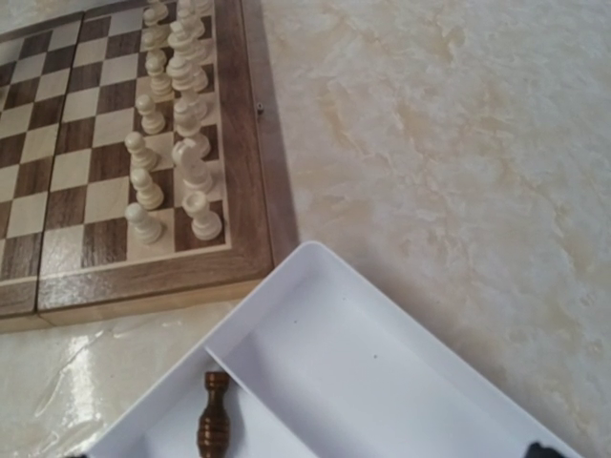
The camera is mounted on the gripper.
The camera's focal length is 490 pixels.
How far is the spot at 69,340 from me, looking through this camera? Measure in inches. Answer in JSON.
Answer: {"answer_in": 11.0}
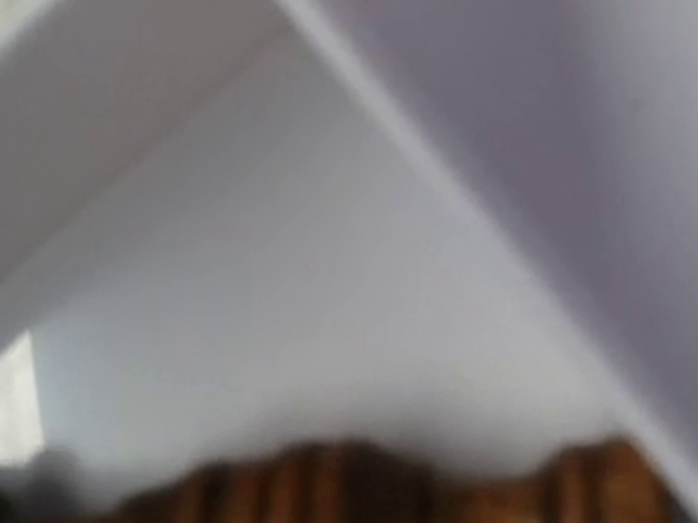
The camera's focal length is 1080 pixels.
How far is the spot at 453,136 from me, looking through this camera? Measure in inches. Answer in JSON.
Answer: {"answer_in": 3.6}
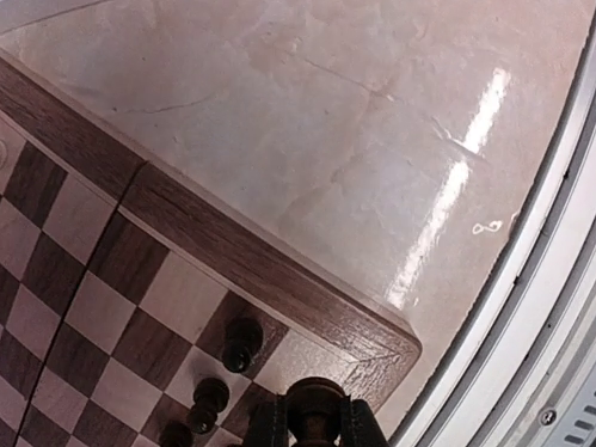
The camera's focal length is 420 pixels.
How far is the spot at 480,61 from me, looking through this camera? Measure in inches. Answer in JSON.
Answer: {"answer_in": 7.1}
